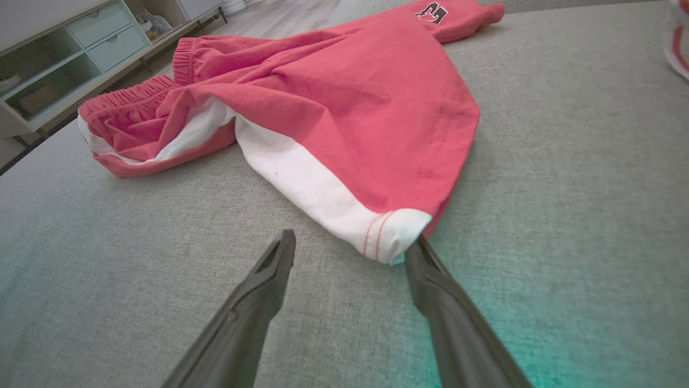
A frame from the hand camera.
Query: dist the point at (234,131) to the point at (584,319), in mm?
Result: 194mm.
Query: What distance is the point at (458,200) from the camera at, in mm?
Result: 114mm.
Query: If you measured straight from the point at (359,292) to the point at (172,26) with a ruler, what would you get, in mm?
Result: 2951mm.
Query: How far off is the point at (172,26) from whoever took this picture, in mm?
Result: 2123mm.
